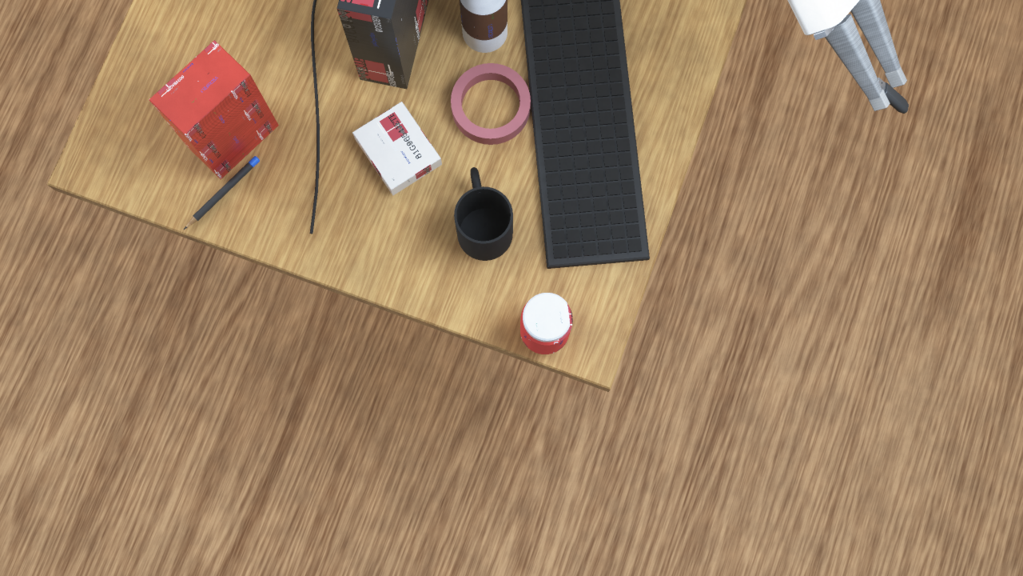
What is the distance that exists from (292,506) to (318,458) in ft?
0.319

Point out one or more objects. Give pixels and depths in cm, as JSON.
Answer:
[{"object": "keyboard", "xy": [583, 133], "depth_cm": 151.8}, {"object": "plug", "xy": [894, 98], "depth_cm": 115.3}]

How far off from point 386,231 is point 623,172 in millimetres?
313

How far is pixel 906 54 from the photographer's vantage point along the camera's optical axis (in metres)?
2.324

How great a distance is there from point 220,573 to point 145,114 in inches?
36.92

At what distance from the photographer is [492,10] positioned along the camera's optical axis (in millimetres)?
1440

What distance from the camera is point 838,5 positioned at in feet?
3.542

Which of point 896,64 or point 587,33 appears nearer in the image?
point 896,64

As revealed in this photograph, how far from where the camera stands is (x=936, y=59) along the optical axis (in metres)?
2.322

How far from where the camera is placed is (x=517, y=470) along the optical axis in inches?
84.87

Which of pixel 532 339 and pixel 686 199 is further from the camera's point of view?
pixel 686 199

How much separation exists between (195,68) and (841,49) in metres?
0.725

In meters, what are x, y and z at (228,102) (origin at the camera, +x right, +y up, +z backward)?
(-0.330, 0.216, -1.379)

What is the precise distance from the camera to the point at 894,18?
92.13 inches

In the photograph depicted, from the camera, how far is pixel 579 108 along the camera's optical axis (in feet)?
5.003

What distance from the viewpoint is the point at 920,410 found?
7.150 ft

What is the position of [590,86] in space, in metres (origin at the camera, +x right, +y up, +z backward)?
(0.102, 0.261, -1.531)

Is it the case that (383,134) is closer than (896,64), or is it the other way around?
(896,64)
